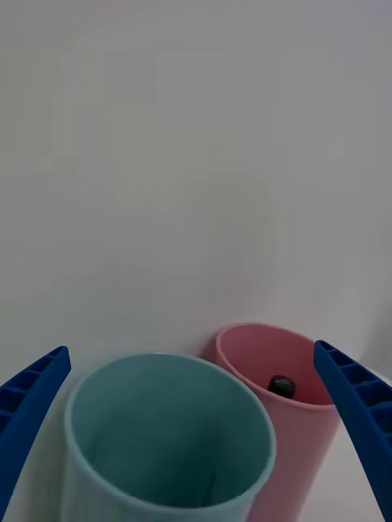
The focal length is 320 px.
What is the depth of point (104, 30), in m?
0.226
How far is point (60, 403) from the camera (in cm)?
30.1
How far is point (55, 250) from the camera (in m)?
0.251
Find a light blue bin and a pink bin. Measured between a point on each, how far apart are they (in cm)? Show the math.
Light blue bin: pixel (147, 437), depth ~ 32.9 cm
Pink bin: pixel (304, 430), depth ~ 32.3 cm
Difference across the image ~ 16.0 cm
Depth difference = 32.9 - 32.3 = 0.6 cm
Straight-line distance = sqrt(difference across the image**2 + depth difference**2) = sqrt(16.0**2 + 0.6**2) = 16.0 cm
